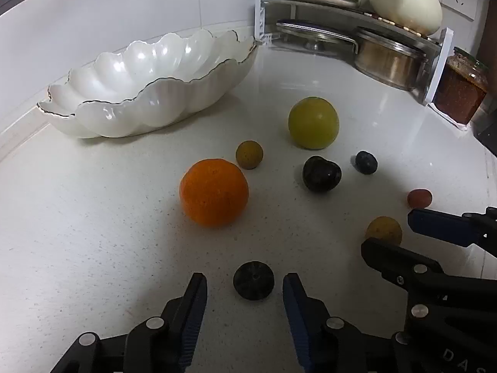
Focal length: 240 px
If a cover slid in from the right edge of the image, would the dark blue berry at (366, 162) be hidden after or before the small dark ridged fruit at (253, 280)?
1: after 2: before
2
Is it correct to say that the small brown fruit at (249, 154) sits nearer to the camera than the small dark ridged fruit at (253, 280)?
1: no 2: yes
1
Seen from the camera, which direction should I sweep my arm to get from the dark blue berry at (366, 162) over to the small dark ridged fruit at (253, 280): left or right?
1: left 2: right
1
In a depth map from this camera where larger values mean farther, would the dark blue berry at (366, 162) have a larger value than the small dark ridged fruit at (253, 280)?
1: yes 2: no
1
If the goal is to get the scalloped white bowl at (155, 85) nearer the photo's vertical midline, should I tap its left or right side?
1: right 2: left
2
